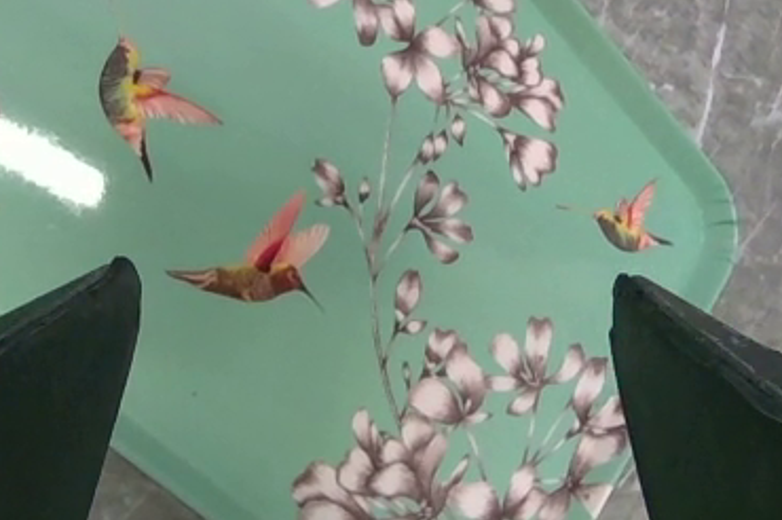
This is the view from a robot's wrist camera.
The fingertips would draw level with the tray near column 411, row 440 after a forward move of 0.074 meters.
Lining my fingers up with the tray near column 411, row 440 takes a sideways move of 0.008 meters right.
